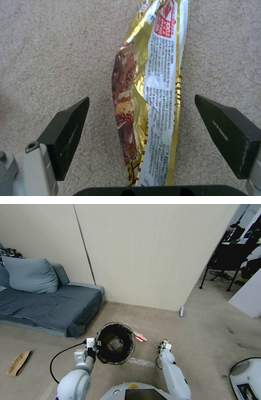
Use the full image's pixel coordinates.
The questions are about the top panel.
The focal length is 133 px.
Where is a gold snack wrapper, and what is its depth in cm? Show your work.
Location: (152, 90)
Edge pixels: (111, 89), (181, 95)
Size in the image = sqrt((181 - 111)^2 + (95 - 89)^2) = 70 px
Physical size: about 6.8 cm
Distance = focal length * physical size / size in the image = 133 * 6.8 / 70 = 12.9 cm
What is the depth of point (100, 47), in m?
0.171
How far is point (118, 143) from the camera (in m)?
0.141
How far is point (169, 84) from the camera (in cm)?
13.6
